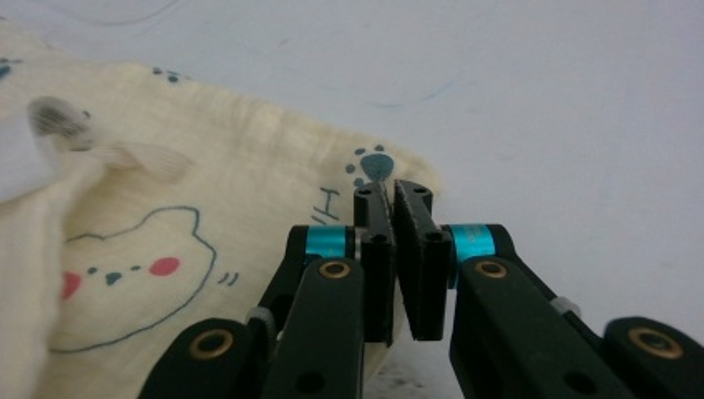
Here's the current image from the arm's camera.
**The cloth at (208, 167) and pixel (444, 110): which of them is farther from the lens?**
pixel (444, 110)

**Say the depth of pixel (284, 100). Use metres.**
0.15

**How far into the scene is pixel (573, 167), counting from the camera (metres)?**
0.14

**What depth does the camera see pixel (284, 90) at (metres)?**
0.15

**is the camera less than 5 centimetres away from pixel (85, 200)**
no

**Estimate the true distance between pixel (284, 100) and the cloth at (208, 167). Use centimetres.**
5

